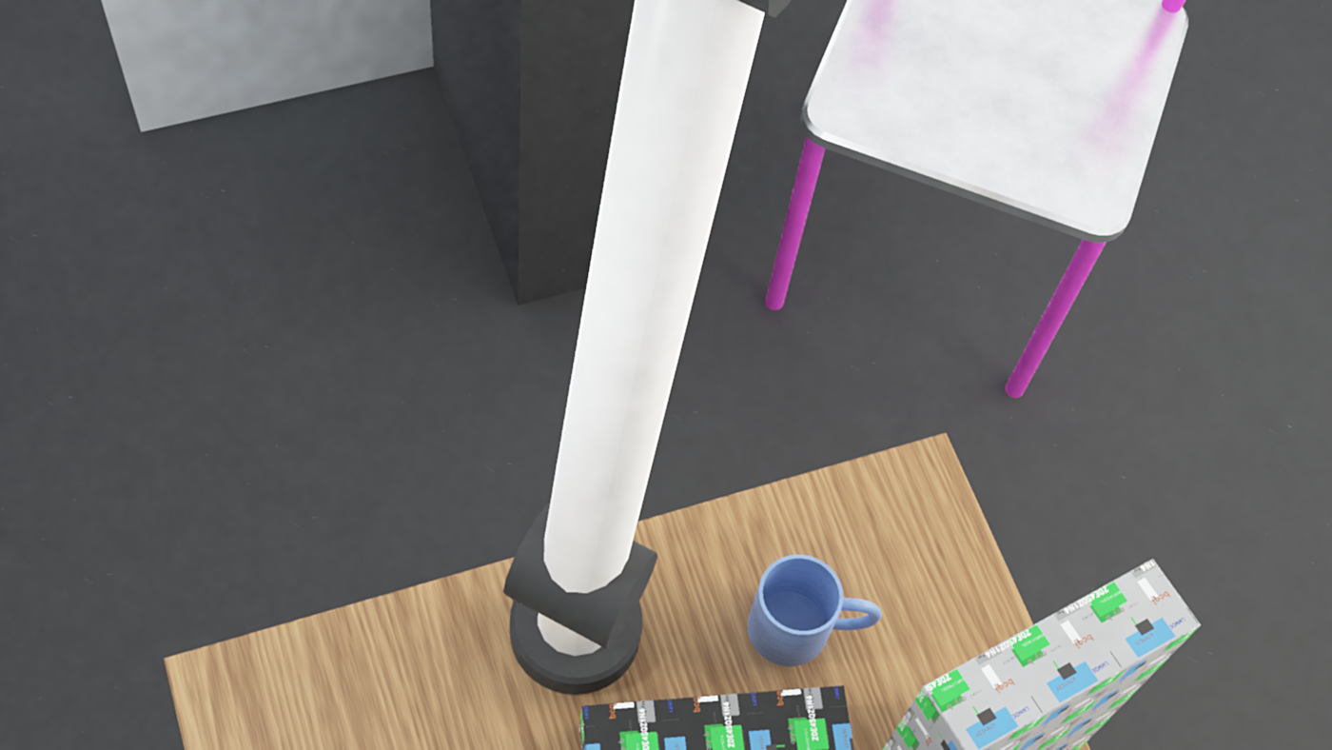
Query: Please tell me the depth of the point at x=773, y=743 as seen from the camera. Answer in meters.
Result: 1.41 m.
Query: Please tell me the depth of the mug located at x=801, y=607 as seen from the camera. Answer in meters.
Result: 1.52 m.
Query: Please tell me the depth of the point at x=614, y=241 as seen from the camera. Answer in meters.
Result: 1.01 m.
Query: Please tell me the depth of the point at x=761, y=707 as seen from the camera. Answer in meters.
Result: 1.42 m.
